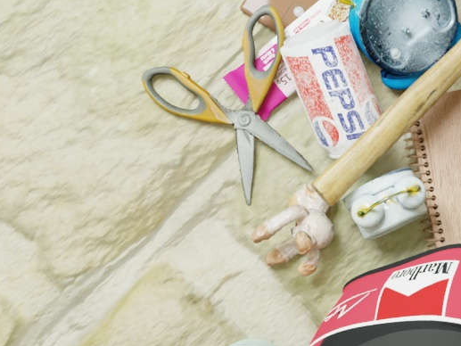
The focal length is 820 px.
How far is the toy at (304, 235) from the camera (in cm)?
88.5
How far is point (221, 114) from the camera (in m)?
0.91
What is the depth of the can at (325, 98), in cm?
88.6
